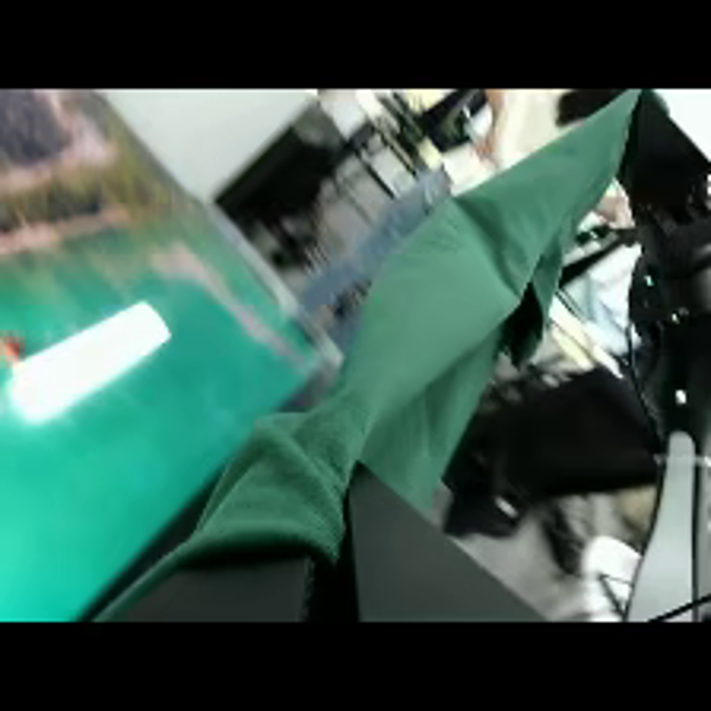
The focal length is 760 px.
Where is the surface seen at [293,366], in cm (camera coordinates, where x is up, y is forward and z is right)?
(0.2, 118.8, -5.9)

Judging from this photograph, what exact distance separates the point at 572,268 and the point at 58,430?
2359 millimetres

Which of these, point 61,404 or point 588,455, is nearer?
point 61,404

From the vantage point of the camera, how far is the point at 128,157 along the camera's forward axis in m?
1.15

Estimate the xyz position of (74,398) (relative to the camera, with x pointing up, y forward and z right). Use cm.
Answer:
(-3.2, 79.6, -26.8)

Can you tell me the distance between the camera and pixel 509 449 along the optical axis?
2162 millimetres

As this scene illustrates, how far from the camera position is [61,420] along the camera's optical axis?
2.514 ft

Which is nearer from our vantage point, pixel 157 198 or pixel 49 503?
pixel 49 503

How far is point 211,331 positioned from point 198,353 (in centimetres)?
6.0

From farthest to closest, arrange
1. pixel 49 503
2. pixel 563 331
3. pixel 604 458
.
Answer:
pixel 563 331 → pixel 604 458 → pixel 49 503

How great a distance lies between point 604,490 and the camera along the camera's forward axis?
2.10 m

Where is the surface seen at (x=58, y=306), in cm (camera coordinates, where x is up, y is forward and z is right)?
(6.9, 85.5, -30.6)

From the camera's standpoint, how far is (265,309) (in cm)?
121.6

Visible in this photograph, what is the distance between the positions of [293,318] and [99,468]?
566mm

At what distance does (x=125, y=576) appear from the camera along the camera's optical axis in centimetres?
72.4

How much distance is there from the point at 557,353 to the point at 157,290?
2135mm

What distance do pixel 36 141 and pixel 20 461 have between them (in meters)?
0.49

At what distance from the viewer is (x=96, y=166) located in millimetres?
1067

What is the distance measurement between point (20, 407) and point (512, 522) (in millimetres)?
1789

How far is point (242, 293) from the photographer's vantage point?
3.908ft

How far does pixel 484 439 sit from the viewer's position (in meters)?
2.17

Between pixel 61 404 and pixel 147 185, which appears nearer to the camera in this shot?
pixel 61 404

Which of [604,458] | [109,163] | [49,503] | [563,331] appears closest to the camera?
[49,503]
